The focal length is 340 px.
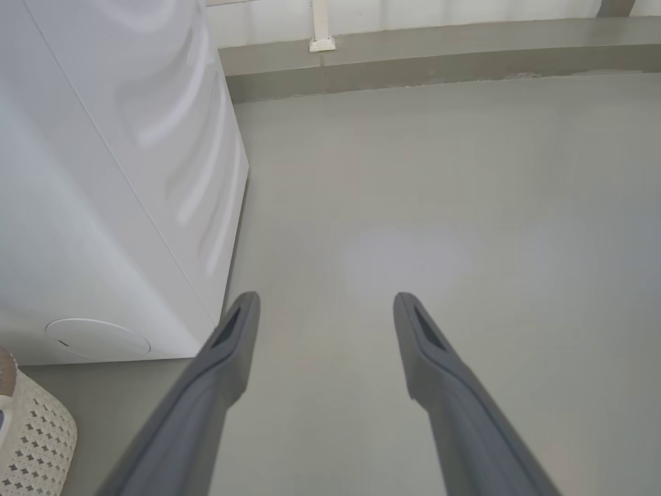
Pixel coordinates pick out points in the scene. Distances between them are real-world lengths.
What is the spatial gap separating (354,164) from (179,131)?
368 mm

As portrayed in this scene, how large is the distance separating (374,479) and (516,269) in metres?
0.324

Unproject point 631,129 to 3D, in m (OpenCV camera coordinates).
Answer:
(0.581, -0.229, 0.659)

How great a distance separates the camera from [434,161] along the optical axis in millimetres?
651

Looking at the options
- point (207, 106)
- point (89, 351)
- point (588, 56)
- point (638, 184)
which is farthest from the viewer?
point (588, 56)

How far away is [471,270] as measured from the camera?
1.593ft

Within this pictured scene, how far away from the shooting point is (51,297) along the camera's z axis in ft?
0.958

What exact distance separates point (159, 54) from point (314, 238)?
0.319m

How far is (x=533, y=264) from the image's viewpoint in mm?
483

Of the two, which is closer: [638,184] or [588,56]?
[638,184]

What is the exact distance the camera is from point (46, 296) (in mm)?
292

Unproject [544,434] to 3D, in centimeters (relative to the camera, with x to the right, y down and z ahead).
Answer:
(21.7, 18.9, 34.9)

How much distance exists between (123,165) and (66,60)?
0.079 m

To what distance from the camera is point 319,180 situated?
645mm

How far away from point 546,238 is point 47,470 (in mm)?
667

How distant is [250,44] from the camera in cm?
90.9

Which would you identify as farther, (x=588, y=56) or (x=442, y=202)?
(x=588, y=56)

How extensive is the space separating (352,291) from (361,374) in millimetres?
116

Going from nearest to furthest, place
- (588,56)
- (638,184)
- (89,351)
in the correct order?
(89,351) < (638,184) < (588,56)

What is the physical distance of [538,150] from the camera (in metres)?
0.644

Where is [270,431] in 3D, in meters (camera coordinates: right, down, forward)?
(-0.065, 0.200, 0.370)

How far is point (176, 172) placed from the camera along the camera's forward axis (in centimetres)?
35.0

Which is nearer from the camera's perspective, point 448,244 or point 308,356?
point 308,356
